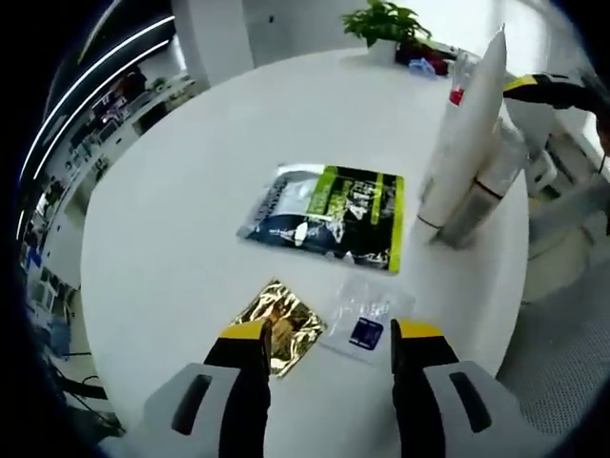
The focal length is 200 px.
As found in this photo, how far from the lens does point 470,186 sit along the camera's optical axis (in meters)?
0.112

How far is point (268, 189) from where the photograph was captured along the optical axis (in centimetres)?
22.7

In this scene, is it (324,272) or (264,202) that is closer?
(324,272)

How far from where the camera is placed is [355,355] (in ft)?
0.440

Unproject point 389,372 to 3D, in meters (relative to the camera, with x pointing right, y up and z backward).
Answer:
(0.050, -0.106, -0.124)

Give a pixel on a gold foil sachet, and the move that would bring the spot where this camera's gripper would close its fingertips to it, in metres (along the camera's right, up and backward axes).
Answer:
(278, 324), offset (-0.035, -0.022, -0.026)

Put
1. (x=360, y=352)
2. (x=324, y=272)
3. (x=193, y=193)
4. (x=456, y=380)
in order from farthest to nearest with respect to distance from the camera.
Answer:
1. (x=193, y=193)
2. (x=324, y=272)
3. (x=360, y=352)
4. (x=456, y=380)

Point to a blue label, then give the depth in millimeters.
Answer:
[362,320], 148 millimeters

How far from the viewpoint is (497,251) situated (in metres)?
0.164

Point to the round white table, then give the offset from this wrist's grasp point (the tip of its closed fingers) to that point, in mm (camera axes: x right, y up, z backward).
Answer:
(191, 210), offset (-175, 84, -101)

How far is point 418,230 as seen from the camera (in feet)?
0.558

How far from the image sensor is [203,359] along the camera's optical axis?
0.438 feet

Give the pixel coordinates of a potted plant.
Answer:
(386,24)

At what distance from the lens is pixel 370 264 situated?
0.171 meters

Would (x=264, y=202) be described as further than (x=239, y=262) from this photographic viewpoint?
Yes

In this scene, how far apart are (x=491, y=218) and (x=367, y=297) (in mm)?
186

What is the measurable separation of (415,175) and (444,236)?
0.093 meters

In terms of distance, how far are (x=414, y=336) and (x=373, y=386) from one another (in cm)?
7.9

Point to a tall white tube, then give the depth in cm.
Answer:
(472, 114), 6.9 cm

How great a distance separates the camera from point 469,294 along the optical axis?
14.7cm

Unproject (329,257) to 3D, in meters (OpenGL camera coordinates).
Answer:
(0.004, -0.019, -0.177)

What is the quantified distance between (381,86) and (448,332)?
55.6 cm
